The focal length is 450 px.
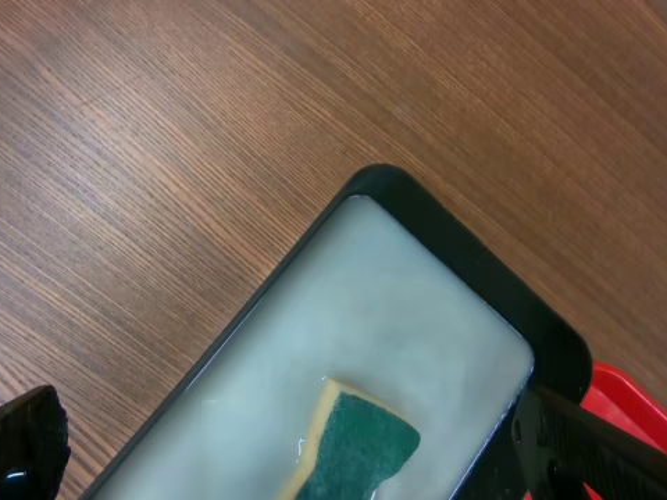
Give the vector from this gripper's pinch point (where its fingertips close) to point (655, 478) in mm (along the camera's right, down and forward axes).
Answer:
(53, -3, -30)

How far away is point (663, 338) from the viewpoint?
352mm

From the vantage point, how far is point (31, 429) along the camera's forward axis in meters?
0.078

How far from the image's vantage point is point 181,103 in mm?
272

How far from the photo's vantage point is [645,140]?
374mm

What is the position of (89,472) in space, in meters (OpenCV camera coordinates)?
(-0.131, 0.120, 0.228)

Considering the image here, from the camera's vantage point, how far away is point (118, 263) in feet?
0.813

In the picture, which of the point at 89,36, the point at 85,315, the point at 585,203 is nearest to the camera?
the point at 85,315

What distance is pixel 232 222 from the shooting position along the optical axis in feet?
0.888

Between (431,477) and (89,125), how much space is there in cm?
29.6

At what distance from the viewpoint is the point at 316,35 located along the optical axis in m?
0.305

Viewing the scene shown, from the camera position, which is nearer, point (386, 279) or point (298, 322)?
point (298, 322)

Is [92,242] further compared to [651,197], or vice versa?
[651,197]

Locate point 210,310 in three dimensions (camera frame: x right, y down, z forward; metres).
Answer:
(-0.072, 0.035, 0.259)

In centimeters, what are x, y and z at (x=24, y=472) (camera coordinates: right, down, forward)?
(-5.7, 4.1, 7.7)

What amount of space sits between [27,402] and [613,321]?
0.368 metres

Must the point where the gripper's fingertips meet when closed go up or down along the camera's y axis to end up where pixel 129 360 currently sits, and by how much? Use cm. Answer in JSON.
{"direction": "down", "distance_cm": 2.8}

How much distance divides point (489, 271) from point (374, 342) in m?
0.082

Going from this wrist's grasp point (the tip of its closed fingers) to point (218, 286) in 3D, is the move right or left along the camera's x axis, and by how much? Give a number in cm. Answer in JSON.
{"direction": "left", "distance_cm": 5.8}

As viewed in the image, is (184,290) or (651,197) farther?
(651,197)

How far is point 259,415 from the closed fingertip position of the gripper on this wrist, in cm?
17.7

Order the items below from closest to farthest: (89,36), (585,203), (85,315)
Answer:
(85,315)
(89,36)
(585,203)

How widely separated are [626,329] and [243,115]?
0.309 metres

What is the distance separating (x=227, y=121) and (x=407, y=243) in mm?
139

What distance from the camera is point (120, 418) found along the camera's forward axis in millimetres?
237

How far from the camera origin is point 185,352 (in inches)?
9.92

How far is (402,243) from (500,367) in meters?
0.104
